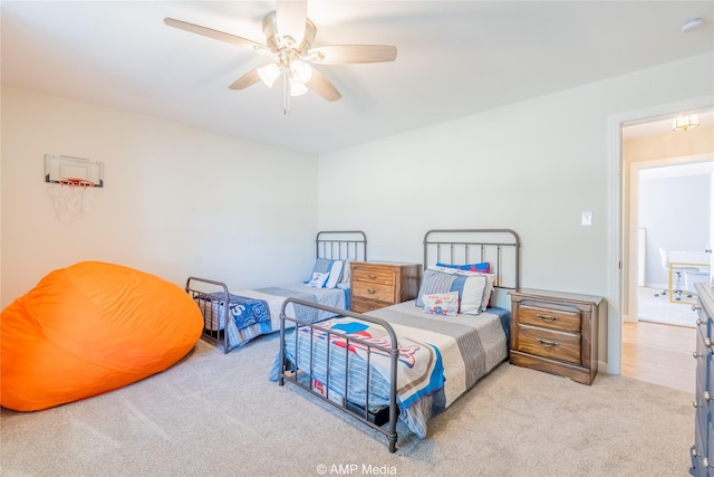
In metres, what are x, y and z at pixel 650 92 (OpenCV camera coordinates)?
(2.32, -1.15, 2.49)

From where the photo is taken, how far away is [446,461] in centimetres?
163

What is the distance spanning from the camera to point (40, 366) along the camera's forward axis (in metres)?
2.03

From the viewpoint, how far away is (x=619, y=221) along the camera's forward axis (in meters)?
2.64

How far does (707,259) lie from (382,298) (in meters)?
6.48

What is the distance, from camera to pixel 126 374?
234 centimetres

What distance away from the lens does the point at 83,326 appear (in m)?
2.20

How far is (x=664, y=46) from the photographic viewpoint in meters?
2.18

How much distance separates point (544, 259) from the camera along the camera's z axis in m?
3.00

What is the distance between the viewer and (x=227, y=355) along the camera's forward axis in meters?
2.99

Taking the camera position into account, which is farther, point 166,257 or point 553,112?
point 166,257

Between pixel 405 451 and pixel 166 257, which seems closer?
pixel 405 451

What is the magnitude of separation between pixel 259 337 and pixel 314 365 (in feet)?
5.12

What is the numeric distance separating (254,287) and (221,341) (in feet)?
3.99

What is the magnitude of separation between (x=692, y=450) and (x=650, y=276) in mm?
7907

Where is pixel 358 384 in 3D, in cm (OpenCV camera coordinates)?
(1, 89, 192)

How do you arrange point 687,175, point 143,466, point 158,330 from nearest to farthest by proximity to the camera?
1. point 143,466
2. point 158,330
3. point 687,175

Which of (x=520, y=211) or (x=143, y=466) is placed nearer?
(x=143, y=466)

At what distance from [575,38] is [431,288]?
2.25m

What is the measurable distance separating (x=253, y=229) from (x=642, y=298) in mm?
7019

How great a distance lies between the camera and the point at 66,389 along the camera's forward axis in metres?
2.08

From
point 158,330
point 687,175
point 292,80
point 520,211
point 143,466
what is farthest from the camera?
point 687,175

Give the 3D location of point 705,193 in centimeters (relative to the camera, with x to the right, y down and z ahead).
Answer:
(728, -93, 658)
